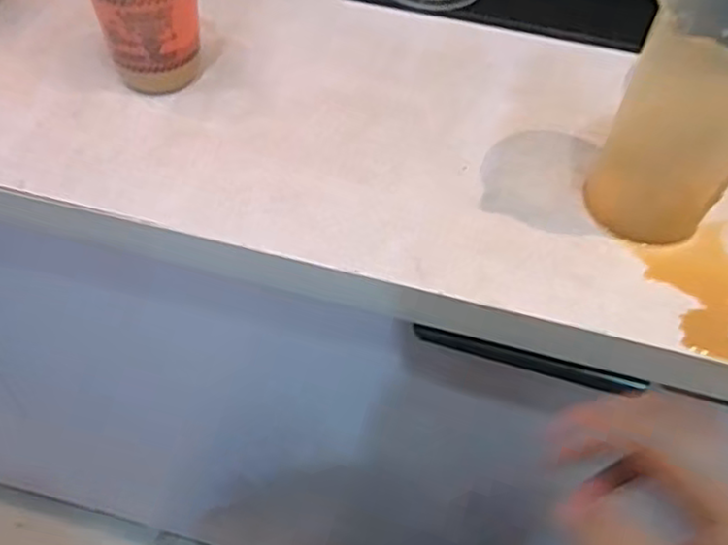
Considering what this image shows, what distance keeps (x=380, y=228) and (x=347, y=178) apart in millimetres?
47

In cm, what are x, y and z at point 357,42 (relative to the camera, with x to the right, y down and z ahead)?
(-0.7, -18.5, 54.4)

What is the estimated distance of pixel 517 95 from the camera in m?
0.510

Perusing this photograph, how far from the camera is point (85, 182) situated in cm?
42.3

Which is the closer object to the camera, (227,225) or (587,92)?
(227,225)

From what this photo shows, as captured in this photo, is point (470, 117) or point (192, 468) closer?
point (470, 117)

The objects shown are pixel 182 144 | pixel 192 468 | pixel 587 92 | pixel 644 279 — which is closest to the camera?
pixel 644 279

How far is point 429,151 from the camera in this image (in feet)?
1.508

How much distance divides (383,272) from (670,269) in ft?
0.572

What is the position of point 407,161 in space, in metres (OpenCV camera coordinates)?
(0.028, -0.074, 0.451)

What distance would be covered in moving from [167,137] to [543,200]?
25.9 cm

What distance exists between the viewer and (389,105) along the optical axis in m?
0.490

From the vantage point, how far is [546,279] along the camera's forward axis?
1.301 ft

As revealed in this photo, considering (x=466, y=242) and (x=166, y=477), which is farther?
(x=166, y=477)

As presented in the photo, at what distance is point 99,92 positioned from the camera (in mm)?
485

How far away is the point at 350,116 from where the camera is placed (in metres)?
0.475

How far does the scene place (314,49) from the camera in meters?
0.530

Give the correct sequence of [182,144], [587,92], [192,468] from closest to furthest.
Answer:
1. [182,144]
2. [587,92]
3. [192,468]

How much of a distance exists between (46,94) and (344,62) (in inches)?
8.85

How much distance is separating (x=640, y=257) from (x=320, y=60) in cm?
28.0

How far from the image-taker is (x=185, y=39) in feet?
1.494

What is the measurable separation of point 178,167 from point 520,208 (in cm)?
22.7

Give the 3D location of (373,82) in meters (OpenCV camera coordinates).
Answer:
(0.005, -0.143, 0.509)
